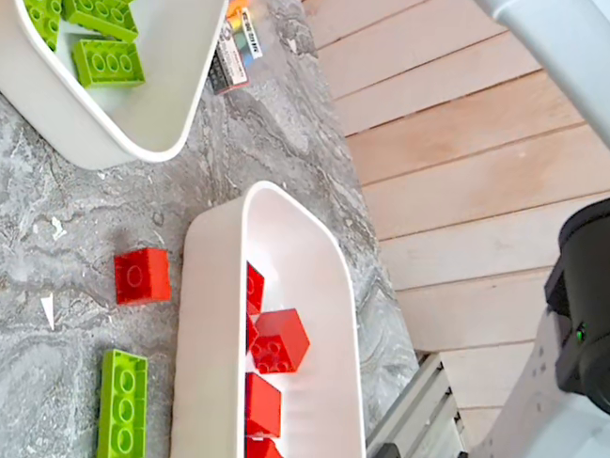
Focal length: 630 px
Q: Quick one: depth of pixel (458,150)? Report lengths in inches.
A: 34.5 inches.
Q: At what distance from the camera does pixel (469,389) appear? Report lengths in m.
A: 0.939 meters.
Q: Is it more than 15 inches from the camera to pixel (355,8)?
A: Yep.
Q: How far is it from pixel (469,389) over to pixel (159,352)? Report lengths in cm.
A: 57.9 centimeters.
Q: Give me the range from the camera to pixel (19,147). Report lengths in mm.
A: 364 millimeters.
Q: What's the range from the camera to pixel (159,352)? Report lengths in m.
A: 0.446 meters.
